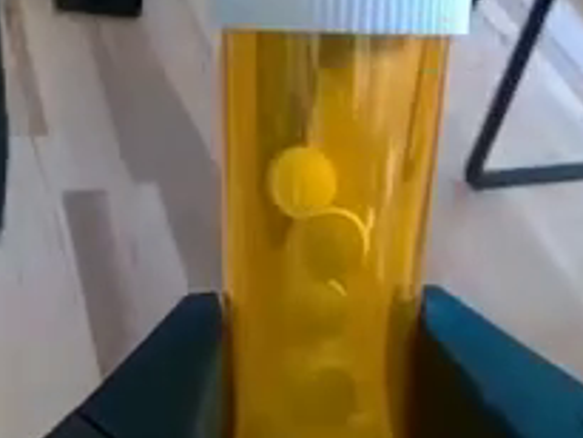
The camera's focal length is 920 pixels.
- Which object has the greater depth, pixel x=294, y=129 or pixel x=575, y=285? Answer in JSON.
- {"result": "pixel x=575, y=285"}
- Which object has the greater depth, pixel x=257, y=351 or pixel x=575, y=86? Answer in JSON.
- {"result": "pixel x=575, y=86"}
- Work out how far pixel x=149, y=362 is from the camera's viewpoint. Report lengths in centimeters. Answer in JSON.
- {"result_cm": 8.5}
